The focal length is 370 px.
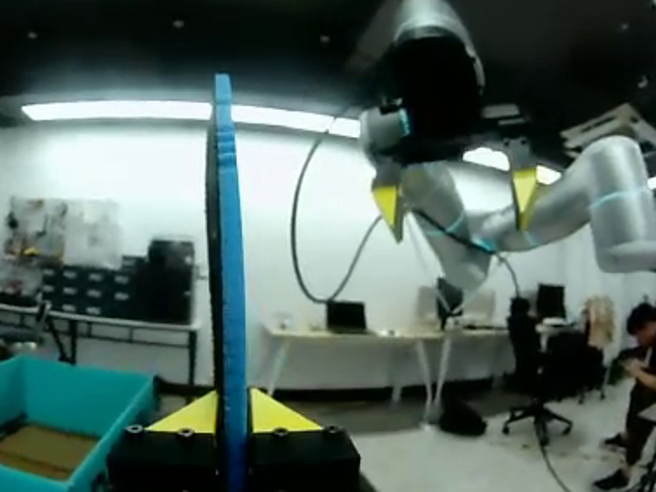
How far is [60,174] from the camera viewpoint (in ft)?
8.755

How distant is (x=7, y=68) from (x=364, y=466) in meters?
4.452

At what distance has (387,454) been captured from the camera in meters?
2.143

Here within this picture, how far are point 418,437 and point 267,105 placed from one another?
9.192 feet

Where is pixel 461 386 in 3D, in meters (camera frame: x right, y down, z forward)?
(1.526, 1.474, 3.618)

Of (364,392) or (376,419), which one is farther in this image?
(364,392)

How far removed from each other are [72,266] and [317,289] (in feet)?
6.740

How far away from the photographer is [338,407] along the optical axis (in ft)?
9.892

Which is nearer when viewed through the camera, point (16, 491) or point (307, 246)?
point (16, 491)

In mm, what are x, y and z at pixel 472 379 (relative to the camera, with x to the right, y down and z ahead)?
(1664, 1421, 3668)

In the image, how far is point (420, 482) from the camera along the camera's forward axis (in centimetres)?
177.1

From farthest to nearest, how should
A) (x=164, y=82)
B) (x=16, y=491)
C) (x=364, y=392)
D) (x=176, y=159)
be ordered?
(x=364, y=392) > (x=176, y=159) > (x=164, y=82) > (x=16, y=491)

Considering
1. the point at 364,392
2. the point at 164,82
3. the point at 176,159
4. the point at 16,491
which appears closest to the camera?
the point at 16,491

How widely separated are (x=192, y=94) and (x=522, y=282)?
393.0 centimetres

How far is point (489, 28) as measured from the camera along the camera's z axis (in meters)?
2.605

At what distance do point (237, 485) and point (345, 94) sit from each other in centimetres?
337.4

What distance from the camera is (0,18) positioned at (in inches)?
68.92

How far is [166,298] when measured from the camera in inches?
98.79

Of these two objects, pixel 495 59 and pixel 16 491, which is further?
pixel 495 59

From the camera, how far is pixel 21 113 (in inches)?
96.70

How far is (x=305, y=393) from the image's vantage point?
123.39 inches

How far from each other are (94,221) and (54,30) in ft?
6.196

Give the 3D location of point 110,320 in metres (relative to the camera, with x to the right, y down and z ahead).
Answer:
(-1.550, 0.551, 2.280)
